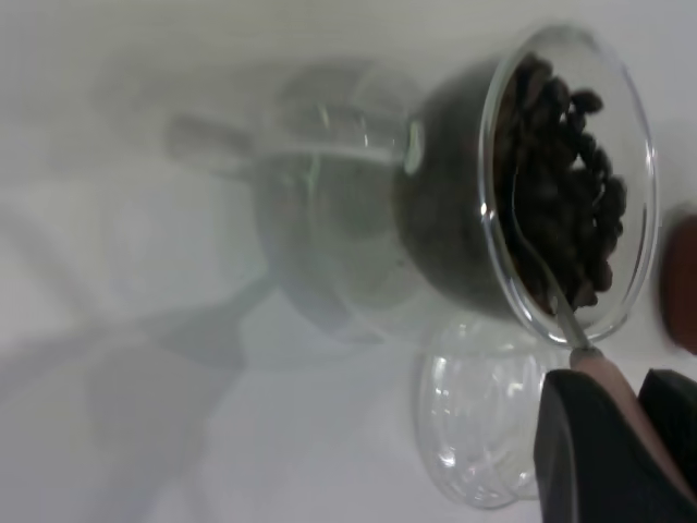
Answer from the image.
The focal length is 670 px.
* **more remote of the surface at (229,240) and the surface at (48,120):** The surface at (229,240).
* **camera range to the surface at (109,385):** 18.9 centimeters.
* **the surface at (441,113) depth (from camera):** 18.6 centimeters.
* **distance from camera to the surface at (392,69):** 26.5 centimeters.
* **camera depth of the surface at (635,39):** 37.2 centimeters.
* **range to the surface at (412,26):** 27.3 centimeters.
